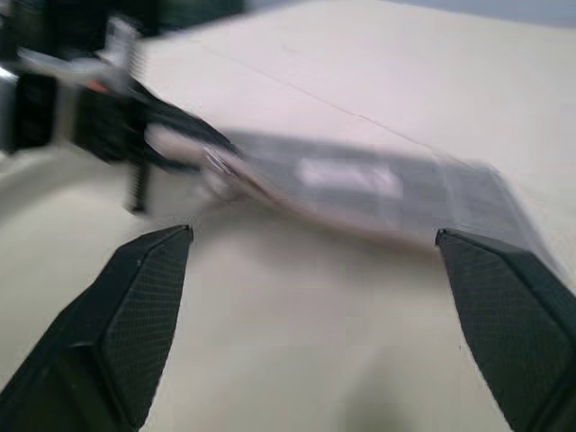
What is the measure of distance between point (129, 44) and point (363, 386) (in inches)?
8.36

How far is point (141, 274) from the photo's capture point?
69mm

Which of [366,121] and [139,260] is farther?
[366,121]

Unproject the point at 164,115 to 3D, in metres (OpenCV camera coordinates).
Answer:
(-0.071, -0.060, 0.212)

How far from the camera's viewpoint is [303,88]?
40.9 centimetres

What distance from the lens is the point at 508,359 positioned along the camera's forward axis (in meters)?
0.07

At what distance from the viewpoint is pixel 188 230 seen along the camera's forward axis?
98 mm

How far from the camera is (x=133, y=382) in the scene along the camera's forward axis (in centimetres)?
6.5

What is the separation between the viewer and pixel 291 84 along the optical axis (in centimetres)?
42.1

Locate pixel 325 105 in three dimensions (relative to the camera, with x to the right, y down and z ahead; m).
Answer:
(0.044, -0.115, 0.369)

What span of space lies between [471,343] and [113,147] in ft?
0.67

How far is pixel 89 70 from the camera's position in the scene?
7.82 inches

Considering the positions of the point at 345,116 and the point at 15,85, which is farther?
the point at 345,116

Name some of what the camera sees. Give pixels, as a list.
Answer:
- pouch (360, 184)

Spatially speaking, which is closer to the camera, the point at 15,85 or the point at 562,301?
the point at 562,301

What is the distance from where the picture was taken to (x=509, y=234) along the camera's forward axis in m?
0.20

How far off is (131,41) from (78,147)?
0.07m
